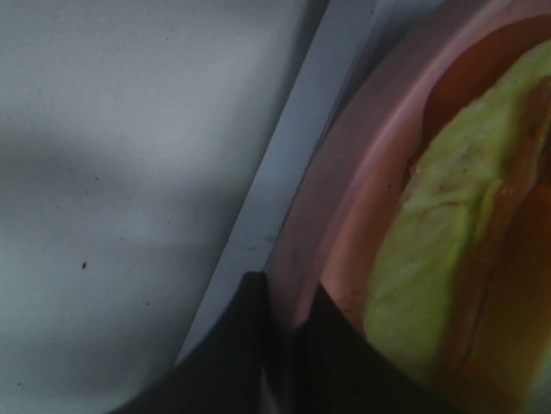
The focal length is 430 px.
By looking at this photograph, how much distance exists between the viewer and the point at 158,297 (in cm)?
19.5

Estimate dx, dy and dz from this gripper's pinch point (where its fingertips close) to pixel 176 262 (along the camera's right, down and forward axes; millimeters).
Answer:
(-45, 2, 75)

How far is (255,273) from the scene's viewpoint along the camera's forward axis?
0.370ft

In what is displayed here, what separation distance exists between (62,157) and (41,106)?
19mm

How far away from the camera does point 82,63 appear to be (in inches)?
6.02

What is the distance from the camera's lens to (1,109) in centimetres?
14.3

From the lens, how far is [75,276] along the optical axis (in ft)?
0.56

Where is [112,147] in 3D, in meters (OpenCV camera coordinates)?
(-0.063, -0.017, 0.166)

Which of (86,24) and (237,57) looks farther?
(237,57)

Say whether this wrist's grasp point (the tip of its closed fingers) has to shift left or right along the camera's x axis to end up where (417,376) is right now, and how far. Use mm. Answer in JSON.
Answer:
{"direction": "right", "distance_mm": 41}

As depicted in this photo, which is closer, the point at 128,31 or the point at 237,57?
the point at 128,31

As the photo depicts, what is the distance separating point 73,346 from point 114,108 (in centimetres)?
9.9

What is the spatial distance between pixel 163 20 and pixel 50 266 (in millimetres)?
103

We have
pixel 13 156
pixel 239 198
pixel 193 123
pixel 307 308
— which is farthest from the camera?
pixel 239 198

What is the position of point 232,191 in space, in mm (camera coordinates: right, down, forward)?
(-20, 0, 201)

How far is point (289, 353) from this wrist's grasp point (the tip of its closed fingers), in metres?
0.03

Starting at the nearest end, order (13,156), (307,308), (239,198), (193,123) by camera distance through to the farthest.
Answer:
1. (307,308)
2. (13,156)
3. (193,123)
4. (239,198)

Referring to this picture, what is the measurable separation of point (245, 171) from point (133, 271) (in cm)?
6.6

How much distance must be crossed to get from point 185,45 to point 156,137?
0.04 meters

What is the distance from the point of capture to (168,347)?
20.5 centimetres

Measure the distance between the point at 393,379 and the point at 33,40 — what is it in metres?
0.15

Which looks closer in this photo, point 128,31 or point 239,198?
point 128,31

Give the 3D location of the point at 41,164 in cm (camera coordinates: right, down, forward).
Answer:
(-8.3, -0.9, 15.4)

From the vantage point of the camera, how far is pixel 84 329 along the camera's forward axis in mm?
180

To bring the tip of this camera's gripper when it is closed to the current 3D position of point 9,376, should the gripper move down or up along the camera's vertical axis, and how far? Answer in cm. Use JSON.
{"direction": "down", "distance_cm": 4.1}

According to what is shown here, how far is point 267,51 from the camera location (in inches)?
7.54

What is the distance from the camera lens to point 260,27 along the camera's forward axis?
18.7 cm
